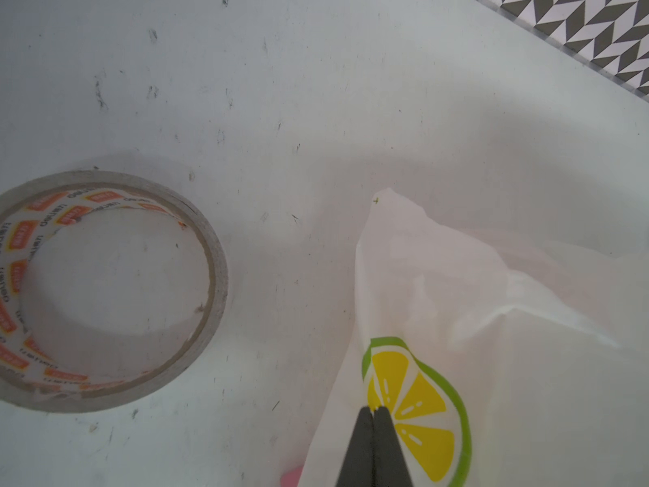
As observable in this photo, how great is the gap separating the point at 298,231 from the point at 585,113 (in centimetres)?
35.0

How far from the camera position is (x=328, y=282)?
0.563ft

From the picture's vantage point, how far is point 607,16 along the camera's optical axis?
26.6 centimetres

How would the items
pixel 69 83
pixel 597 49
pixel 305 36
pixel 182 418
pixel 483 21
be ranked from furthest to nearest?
pixel 597 49, pixel 483 21, pixel 305 36, pixel 69 83, pixel 182 418

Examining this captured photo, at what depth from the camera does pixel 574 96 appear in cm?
27.7

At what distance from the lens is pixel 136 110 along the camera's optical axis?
0.169 meters

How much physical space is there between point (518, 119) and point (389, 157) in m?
0.154

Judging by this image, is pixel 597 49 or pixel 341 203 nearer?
pixel 341 203

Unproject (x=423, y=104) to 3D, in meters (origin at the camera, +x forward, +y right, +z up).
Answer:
(0.220, 0.082, 0.105)

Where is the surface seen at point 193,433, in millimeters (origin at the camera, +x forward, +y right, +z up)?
(141, -65, -89)

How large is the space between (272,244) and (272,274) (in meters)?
0.017

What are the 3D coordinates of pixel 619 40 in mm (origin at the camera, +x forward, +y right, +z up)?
(283, 337, 221)

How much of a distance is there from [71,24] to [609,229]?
44.8cm

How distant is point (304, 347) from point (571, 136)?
13.30 inches

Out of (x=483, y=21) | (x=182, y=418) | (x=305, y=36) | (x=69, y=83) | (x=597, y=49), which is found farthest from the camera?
(x=597, y=49)

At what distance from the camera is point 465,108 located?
0.758 ft

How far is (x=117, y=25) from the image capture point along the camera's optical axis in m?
0.177

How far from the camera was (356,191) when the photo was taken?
18.9 centimetres

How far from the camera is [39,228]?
0.138 metres

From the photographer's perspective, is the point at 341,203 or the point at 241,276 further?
the point at 341,203

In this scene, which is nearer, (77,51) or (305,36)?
(77,51)

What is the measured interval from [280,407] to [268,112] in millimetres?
167

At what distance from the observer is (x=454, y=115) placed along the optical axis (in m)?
0.226
